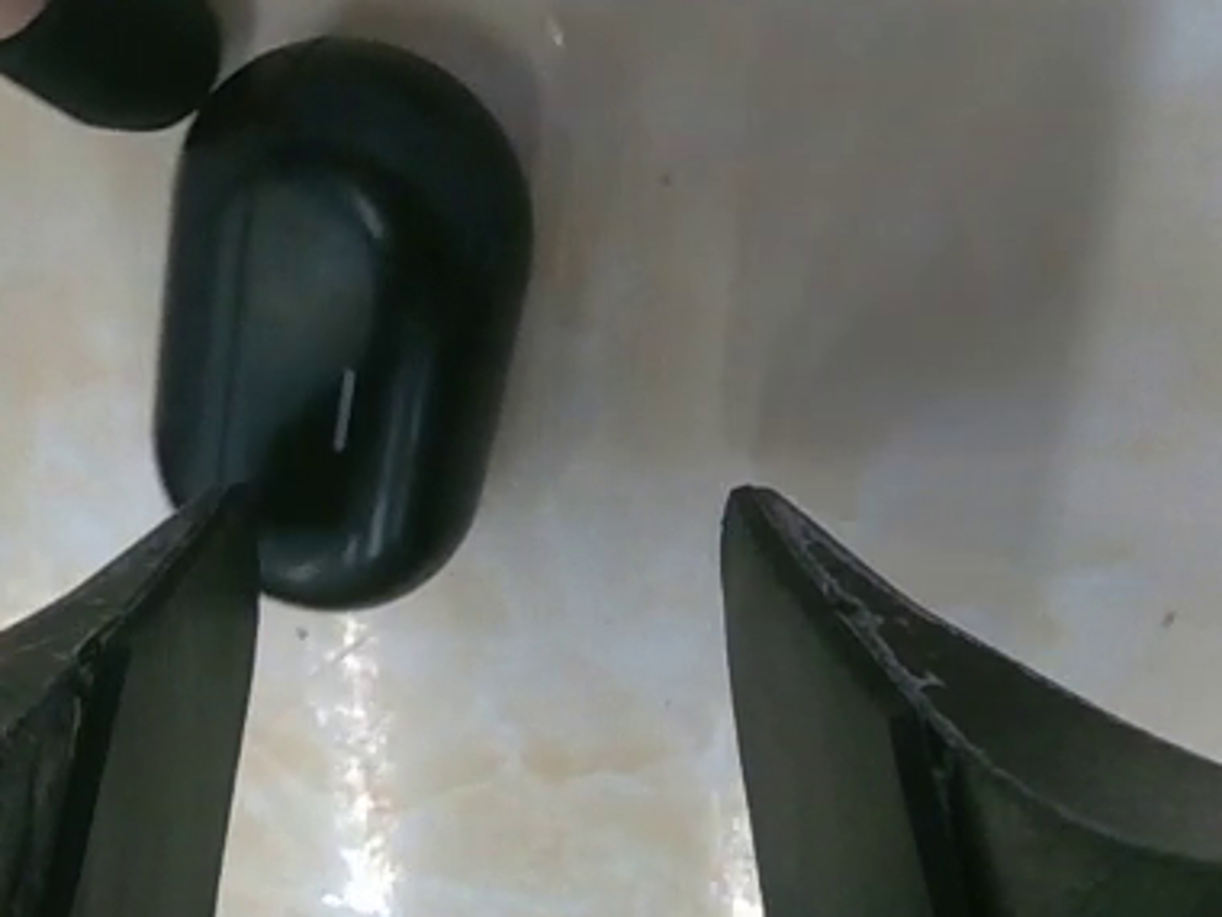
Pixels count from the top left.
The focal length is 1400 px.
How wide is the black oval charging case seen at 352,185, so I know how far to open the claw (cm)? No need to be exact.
4
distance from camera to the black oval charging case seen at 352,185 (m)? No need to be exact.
0.14
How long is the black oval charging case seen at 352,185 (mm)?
61
